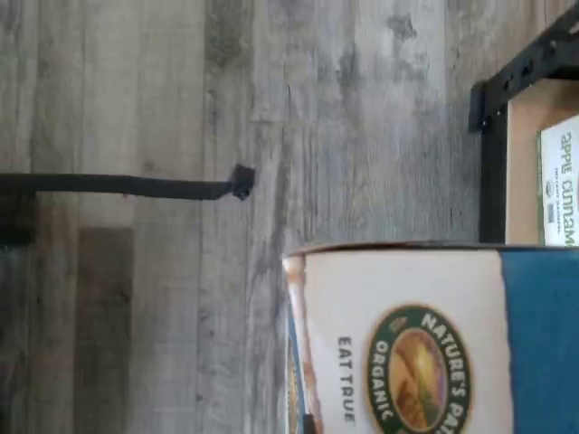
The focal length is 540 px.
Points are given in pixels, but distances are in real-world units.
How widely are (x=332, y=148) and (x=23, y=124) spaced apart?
31.6cm

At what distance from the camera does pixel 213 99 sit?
0.560 m

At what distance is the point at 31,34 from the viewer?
563 mm

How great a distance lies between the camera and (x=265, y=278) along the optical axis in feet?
1.794

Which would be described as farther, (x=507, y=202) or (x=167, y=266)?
(x=167, y=266)

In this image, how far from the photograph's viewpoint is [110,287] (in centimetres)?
54.7

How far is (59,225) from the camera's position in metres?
0.551

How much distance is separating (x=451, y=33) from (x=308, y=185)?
217 mm

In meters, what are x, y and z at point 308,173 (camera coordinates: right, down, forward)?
(0.011, -0.055, 0.554)

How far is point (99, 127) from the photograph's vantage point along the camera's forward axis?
21.98 inches

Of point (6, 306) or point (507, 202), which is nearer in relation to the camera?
point (507, 202)

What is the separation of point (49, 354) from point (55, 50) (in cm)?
30.8

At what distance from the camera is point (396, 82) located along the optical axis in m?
0.562

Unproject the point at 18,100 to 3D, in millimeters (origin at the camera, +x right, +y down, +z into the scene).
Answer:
(-284, -128, 559)

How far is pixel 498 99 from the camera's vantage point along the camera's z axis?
49.1cm

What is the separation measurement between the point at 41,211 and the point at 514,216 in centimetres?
45.2

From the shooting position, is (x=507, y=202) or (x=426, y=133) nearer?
(x=507, y=202)

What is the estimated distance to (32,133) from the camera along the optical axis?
558 millimetres

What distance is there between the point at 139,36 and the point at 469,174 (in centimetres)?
36.6

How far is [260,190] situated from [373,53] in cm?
18.3

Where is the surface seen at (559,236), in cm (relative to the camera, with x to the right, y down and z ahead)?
(20.9, 0.8, 43.8)
